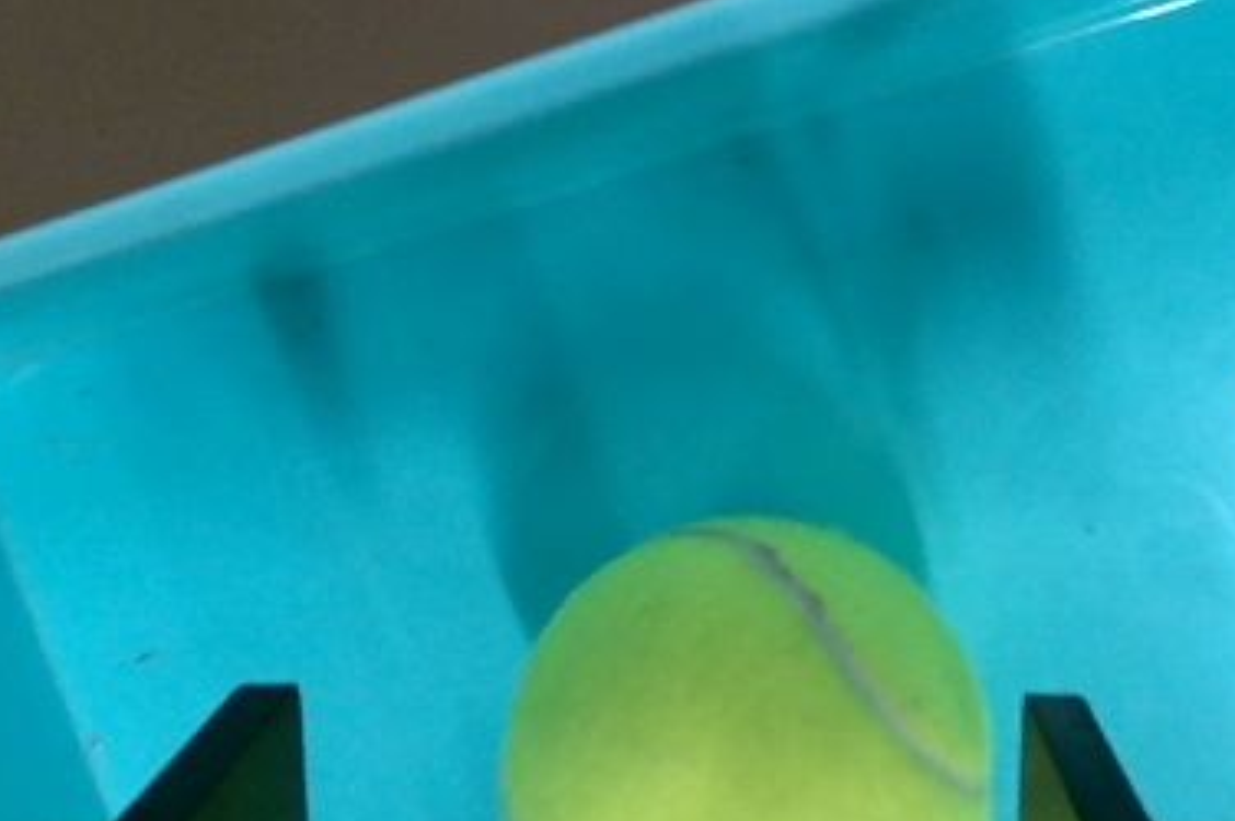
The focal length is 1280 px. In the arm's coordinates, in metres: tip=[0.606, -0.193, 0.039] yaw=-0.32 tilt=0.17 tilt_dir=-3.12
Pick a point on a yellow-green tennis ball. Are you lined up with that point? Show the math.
Yellow-green tennis ball: at (743, 766)
Going straight down, the gripper lands at: (673, 727)
Gap right in the image ≈ 0.013 m
Gap up in the image ≈ 0.009 m (as if seen from straight overhead; perspective puts the point's pixel below the landing spot)
Image right, in the arm's axes = (cos(yaw), sin(yaw)) = (cos(-0.32), sin(-0.32)) = (0.949, -0.315)
Image up, in the arm's axes = (-sin(yaw), cos(yaw)) = (0.315, 0.949)
Move = gap right × image right + gap up × image up = 0.013 × (0.949, -0.315) + 0.009 × (0.315, 0.949) = (0.015, 0.004) m
Goal = tip + move = (0.606, -0.193) + (0.015, 0.004) = (0.621, -0.189) m
Length of the move = √(0.015² + 0.004²) = 0.016 m
Lined up (within 0.02 m)? 0.016 < 0.02, so yes
